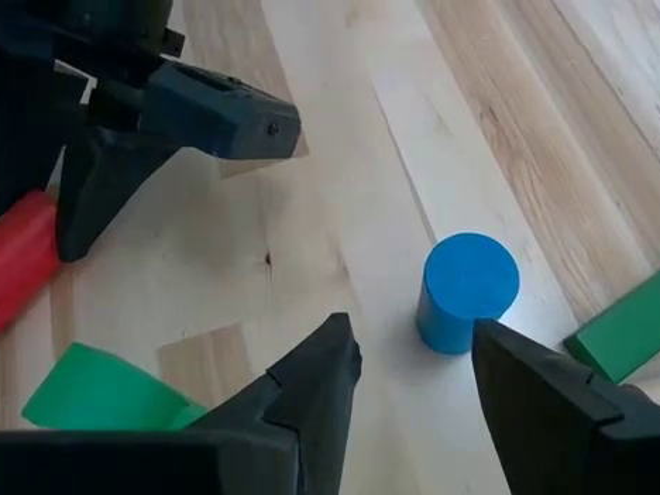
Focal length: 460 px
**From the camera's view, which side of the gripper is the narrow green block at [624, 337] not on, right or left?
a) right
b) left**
b) left

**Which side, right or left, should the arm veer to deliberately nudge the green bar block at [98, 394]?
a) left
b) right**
a) left

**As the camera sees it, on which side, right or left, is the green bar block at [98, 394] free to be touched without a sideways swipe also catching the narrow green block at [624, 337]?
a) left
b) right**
a) left

